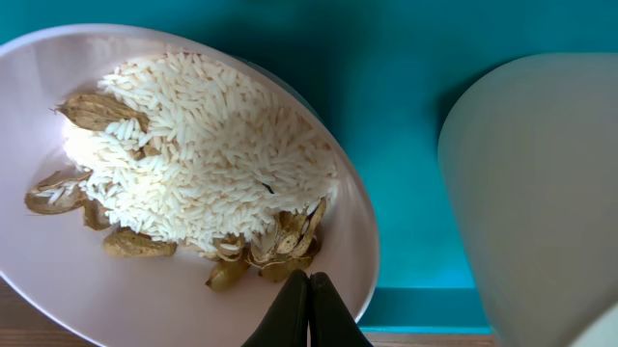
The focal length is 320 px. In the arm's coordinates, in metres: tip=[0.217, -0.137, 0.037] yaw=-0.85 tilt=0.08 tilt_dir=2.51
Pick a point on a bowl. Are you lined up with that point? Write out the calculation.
Bowl: at (127, 302)
Spot straight below the gripper: (313, 234)
Error right in the image: about -0.072 m
Error up in the image: about -0.029 m
Image right, in the arm's axes = (cos(yaw), sin(yaw)) = (cos(-0.85), sin(-0.85)) = (0.660, -0.751)
Image up, in the arm's axes = (-sin(yaw), cos(yaw)) = (0.751, 0.660)
Move = error right * image right + error up * image up = -0.072 * (0.660, -0.751) + (-0.029) * (0.751, 0.660) = (-0.069, 0.035) m
Goal = tip + move = (0.217, -0.137) + (-0.069, 0.035) = (0.148, -0.102) m
Length of the move = sqrt((-0.069)^2 + 0.035^2) = 0.077 m
Lined up (within 0.02 m)? 0.077 >= 0.02, so no
